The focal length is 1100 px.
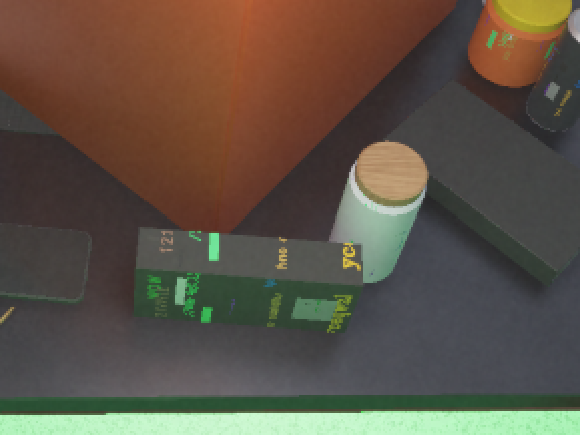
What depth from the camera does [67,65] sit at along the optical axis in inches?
37.63

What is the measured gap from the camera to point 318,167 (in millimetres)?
1084

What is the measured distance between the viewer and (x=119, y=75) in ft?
2.982

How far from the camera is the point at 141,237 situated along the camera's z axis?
0.913 metres

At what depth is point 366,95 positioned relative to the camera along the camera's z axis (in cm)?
113.4

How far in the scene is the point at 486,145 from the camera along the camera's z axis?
1.089 m

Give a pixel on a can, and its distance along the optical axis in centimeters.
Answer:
[574, 69], 106.4 centimeters

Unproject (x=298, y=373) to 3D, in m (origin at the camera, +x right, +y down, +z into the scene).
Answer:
(0.006, 0.134, 0.965)

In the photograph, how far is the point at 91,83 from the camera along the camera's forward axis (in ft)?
3.115

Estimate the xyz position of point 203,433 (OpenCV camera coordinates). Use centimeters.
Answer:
(-4.5, 11.2, 57.8)

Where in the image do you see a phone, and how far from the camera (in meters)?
[5,259], 0.973 meters

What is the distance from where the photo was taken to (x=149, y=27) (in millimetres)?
832
